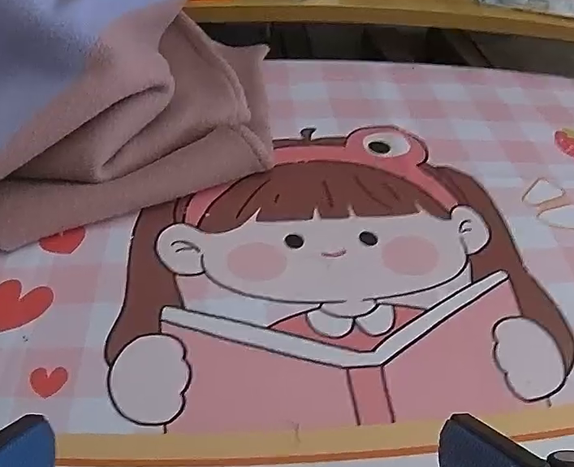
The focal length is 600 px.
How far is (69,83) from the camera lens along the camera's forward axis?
286 millimetres

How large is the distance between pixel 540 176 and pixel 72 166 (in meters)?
0.266

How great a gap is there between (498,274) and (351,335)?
8.4cm

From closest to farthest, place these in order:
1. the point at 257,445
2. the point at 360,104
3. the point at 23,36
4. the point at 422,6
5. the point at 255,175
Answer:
the point at 257,445 → the point at 23,36 → the point at 255,175 → the point at 360,104 → the point at 422,6

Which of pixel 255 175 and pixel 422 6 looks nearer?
pixel 255 175

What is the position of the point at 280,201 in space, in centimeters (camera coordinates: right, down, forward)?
(-0.3, -1.7, 31.9)

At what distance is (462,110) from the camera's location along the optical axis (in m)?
0.403

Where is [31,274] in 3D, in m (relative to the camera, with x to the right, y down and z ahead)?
(-0.122, 0.019, 0.273)

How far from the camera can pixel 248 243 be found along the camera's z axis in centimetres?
29.2

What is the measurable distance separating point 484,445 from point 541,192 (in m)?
0.261

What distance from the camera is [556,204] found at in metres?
0.324

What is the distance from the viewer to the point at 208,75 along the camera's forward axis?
356 millimetres

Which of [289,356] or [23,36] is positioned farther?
[23,36]

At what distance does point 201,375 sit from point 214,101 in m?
0.168

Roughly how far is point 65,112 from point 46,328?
10.9 cm

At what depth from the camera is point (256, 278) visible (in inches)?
10.82

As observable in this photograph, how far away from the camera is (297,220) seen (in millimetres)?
306

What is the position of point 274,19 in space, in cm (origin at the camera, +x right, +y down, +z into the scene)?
(-0.9, -16.9, 45.8)

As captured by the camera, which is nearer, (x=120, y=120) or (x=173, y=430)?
(x=173, y=430)

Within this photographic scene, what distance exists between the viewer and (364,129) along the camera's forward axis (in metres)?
0.376

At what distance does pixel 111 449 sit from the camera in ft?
0.672

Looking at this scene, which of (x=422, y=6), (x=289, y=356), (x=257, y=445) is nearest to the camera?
(x=257, y=445)

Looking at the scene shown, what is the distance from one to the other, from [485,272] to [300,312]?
93mm
